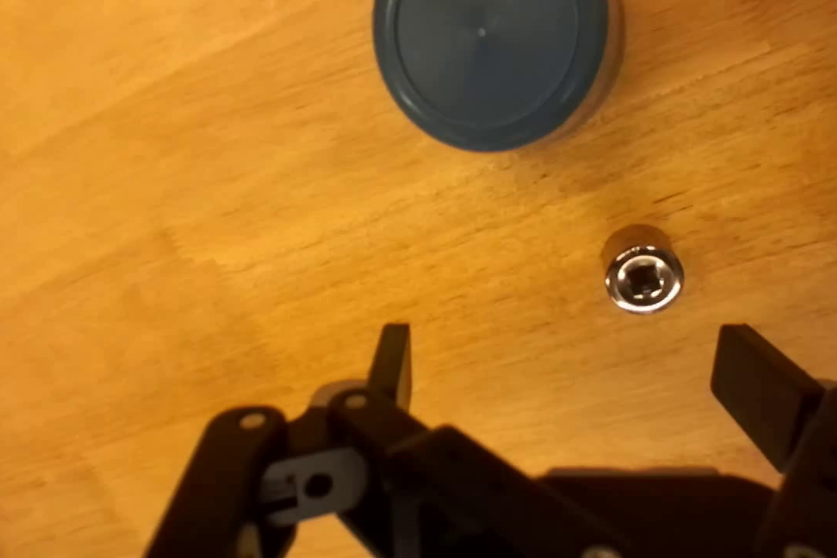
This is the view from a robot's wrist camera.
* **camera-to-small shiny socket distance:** 20 cm
